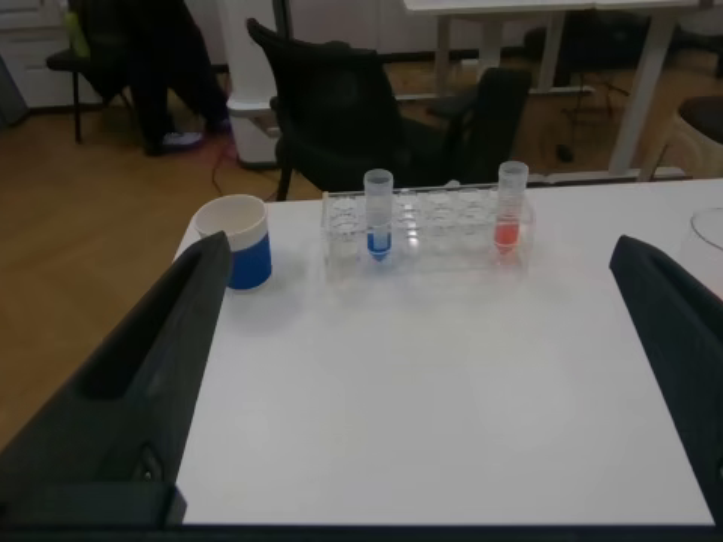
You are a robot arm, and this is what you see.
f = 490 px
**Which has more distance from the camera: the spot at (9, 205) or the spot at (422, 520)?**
spot at (9, 205)

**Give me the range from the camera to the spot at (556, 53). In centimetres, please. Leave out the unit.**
257

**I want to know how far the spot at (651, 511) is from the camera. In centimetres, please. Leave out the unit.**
35

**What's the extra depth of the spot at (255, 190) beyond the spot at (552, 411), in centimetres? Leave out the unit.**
167

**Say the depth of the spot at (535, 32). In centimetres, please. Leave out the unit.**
303

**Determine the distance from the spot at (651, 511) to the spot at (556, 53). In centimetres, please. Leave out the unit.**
273

